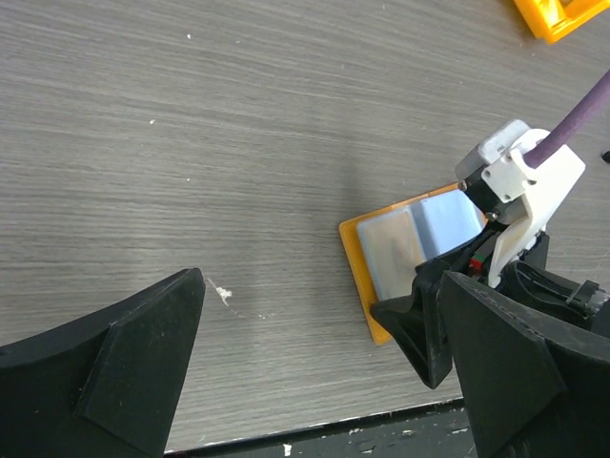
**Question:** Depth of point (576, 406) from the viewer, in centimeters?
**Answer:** 6.7 centimeters

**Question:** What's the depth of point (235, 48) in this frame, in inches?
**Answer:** 12.6 inches

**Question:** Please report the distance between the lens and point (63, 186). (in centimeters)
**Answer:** 26.0 centimeters

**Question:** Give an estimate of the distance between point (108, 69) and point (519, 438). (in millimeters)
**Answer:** 303 millimeters

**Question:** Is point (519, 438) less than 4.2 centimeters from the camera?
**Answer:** no

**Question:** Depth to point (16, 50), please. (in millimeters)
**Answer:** 261 millimeters

